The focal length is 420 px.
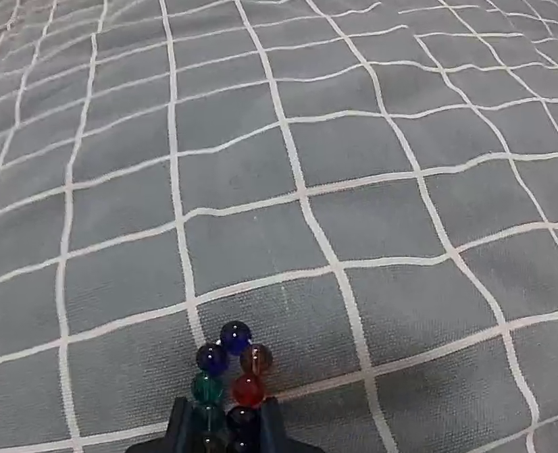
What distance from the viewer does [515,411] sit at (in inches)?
4.43

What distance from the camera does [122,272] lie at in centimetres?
14.5

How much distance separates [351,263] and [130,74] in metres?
0.170

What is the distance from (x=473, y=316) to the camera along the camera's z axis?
130 mm

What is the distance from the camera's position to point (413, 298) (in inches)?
5.32

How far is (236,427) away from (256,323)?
0.123 feet

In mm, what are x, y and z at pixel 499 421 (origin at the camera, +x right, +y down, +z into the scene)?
(74, 59, 111)

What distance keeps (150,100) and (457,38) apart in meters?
0.193

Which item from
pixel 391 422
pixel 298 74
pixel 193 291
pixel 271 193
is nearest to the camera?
pixel 391 422

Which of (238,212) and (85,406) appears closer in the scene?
(85,406)

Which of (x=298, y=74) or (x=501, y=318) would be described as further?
(x=298, y=74)

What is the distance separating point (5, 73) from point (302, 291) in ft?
0.900

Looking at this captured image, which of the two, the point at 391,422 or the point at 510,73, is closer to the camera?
the point at 391,422

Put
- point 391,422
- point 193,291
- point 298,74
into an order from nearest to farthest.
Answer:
point 391,422 → point 193,291 → point 298,74

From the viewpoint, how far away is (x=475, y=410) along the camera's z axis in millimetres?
114

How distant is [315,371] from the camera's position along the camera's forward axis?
0.123m

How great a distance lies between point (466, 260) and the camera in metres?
0.144

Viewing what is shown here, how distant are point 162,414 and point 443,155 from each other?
0.153 meters

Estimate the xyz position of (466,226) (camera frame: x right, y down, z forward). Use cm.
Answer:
(7.4, -0.3, 15.2)

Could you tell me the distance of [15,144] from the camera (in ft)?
0.650

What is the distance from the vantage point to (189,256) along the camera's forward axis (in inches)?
5.80

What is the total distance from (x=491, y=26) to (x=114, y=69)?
0.256 meters

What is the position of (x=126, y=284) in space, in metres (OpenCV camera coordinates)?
(-0.055, 0.020, 0.142)
